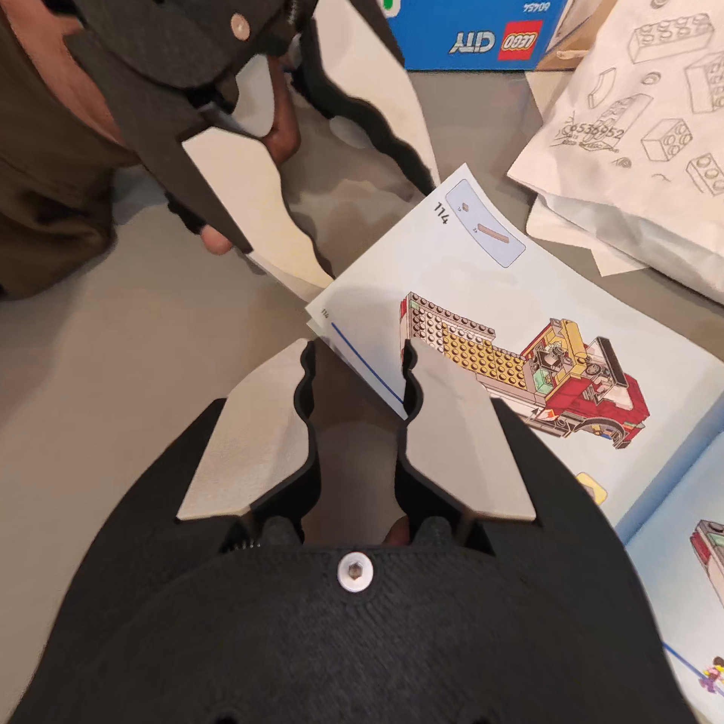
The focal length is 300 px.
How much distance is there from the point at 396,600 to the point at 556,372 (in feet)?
0.501

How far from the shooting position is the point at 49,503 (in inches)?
7.02

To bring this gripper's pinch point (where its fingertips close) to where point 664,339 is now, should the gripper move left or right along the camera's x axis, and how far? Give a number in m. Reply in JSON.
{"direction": "right", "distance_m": 0.154}

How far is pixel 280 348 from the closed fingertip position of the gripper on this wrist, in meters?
0.062

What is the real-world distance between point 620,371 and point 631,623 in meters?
0.144

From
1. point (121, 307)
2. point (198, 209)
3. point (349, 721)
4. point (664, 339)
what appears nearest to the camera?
point (349, 721)

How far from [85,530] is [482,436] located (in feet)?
0.735

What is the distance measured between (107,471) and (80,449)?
0.077 feet

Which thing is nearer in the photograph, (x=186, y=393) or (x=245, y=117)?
(x=245, y=117)

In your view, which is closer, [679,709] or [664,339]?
[679,709]

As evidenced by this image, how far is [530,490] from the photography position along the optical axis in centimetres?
6.7

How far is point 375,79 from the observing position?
129 millimetres

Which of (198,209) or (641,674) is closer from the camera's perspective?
(641,674)

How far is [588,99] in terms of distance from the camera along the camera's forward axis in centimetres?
15.8

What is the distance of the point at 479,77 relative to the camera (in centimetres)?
20.6

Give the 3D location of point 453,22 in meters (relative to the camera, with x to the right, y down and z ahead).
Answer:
(0.055, -0.204, 0.182)

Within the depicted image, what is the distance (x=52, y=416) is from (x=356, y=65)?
25.4 centimetres

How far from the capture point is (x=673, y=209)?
0.137 meters

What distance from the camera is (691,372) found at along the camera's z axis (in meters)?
0.148

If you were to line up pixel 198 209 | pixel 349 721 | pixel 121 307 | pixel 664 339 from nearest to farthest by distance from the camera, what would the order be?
pixel 349 721
pixel 198 209
pixel 664 339
pixel 121 307

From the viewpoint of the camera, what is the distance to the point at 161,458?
2.91 inches

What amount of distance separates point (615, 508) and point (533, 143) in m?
0.193

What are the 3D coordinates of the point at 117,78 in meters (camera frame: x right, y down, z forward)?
(-0.075, -0.087, 0.093)

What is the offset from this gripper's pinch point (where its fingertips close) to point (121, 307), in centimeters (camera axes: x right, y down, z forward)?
(-15.8, -2.7, 5.6)

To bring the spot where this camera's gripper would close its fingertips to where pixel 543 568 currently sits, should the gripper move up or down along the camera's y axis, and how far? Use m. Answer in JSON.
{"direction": "down", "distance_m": 0.045}

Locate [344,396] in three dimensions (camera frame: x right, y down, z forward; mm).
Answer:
(-10, 20, 174)

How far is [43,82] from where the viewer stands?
0.130 metres
